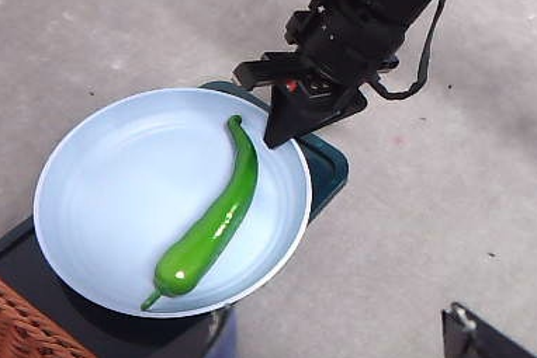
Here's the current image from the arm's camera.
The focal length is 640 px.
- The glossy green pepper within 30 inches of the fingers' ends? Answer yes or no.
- yes
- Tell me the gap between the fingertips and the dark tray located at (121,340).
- roughly 13.8 inches
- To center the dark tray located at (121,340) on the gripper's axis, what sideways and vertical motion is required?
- left by 6.0 inches; down by 6.9 inches
